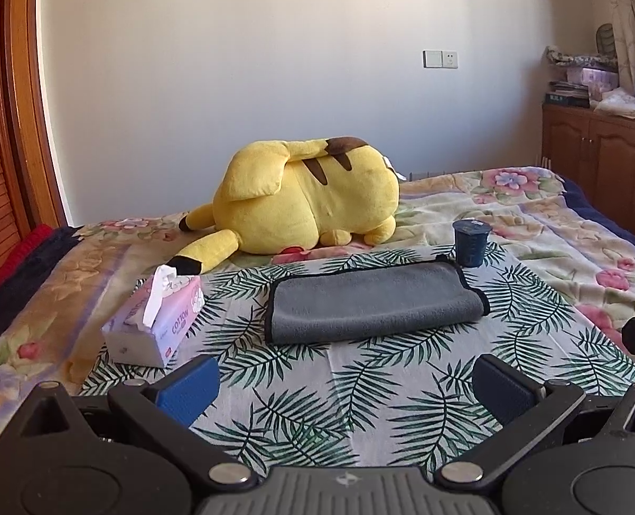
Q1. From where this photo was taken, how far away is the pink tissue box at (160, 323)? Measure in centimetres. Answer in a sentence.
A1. From where the picture was taken, the pink tissue box at (160, 323) is about 45.4cm away.

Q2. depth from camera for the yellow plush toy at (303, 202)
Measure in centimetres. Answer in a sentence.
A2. The distance between the lens and the yellow plush toy at (303, 202) is 77.1cm.

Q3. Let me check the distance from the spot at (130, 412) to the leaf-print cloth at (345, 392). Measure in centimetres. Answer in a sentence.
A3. Going straight from the spot at (130, 412) to the leaf-print cloth at (345, 392) covers 34.5cm.

